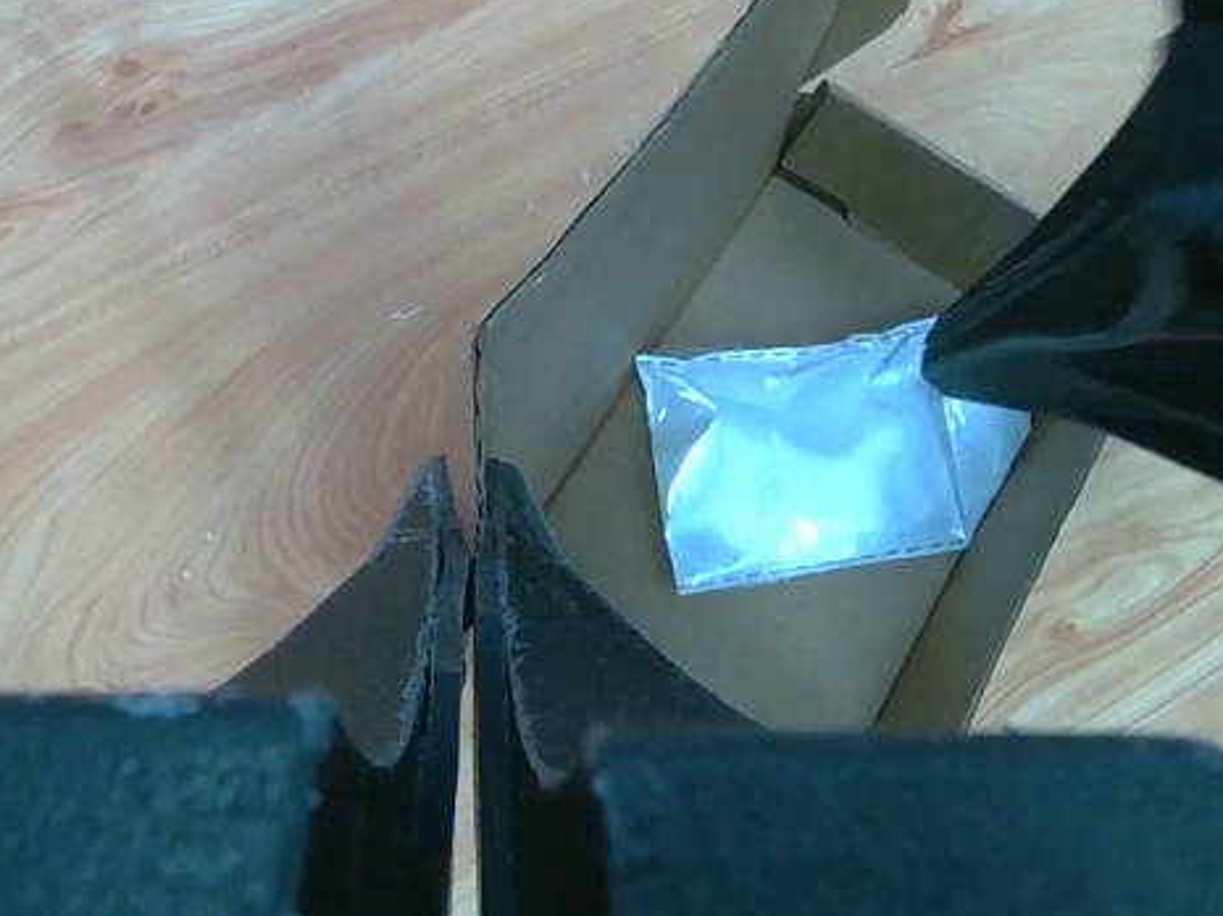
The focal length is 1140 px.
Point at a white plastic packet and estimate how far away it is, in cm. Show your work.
Location: (827, 467)
Edge pixels: (826, 346), (858, 565)
Span in pixels = √((858 − 826)² + (565 − 346)²) = 221 px
Real span ≈ 4.5 cm
Distance from the camera = focal length × real span / span in pixels = 1140 × 4.5 / 221 = 23.2 cm
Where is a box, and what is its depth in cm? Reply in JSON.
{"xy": [782, 230], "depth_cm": 25.4}
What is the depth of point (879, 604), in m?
0.228
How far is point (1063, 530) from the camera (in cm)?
23.9
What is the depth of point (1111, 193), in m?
0.164
